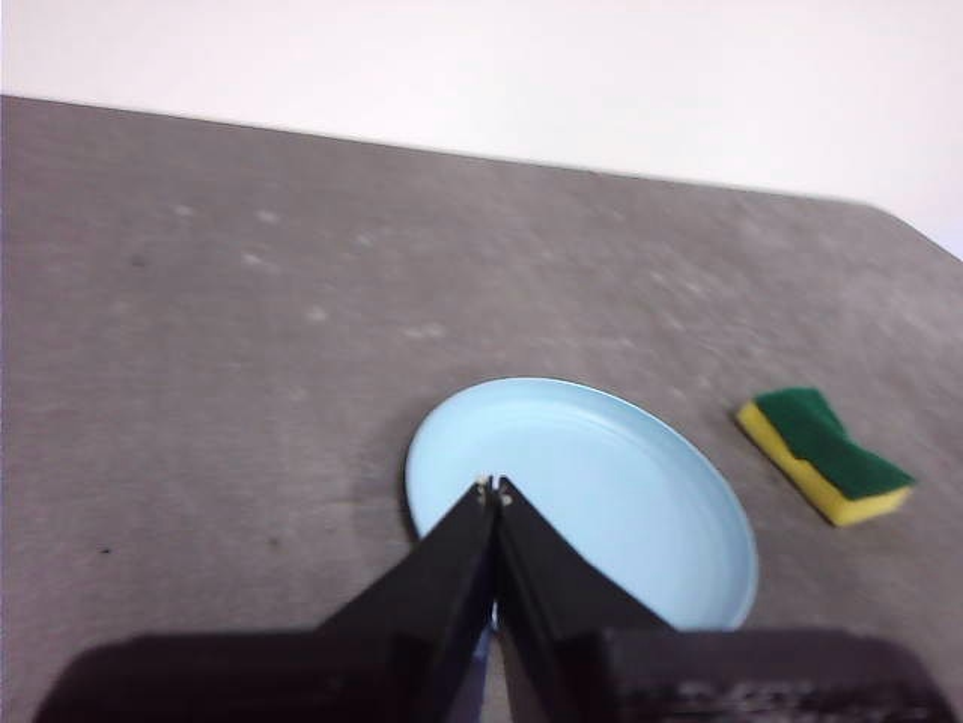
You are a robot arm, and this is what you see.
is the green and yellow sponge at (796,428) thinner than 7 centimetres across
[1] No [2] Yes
2
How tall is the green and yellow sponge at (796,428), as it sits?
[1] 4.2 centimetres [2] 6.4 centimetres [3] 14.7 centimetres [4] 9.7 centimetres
1
